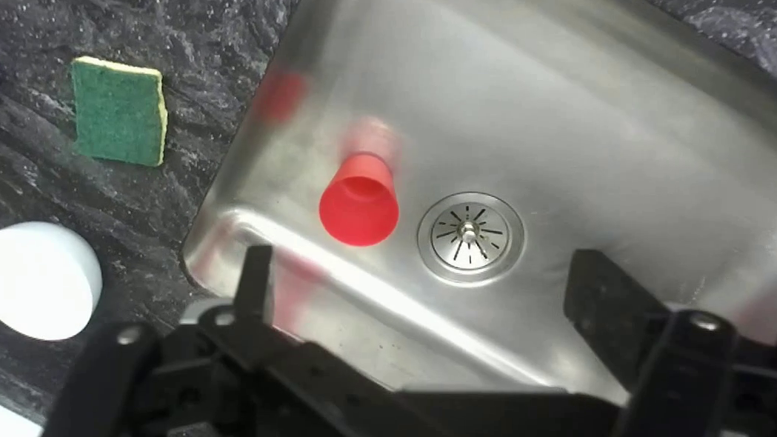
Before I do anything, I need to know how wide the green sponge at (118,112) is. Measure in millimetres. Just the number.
76
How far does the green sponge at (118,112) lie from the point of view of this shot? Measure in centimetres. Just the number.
43.4
